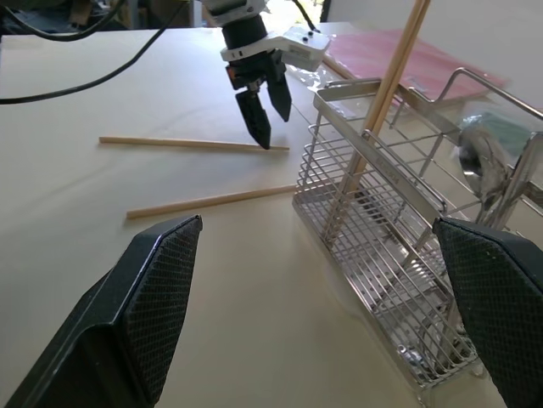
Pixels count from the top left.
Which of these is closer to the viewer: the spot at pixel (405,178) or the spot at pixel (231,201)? the spot at pixel (405,178)
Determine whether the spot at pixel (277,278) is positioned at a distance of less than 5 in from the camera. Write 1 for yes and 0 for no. 0
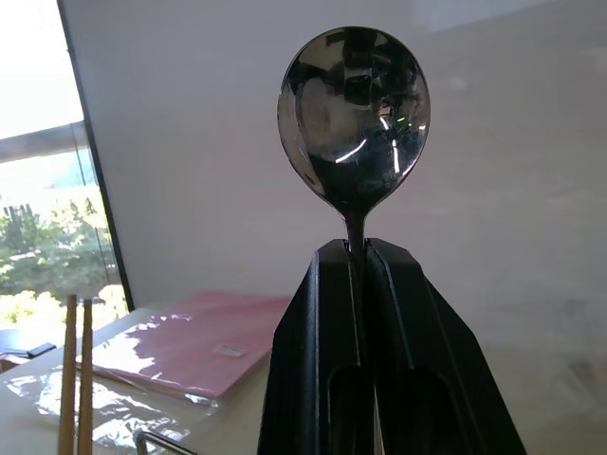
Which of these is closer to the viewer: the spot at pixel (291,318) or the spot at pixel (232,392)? the spot at pixel (291,318)
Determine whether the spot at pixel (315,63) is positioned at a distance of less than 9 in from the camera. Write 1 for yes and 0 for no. 1
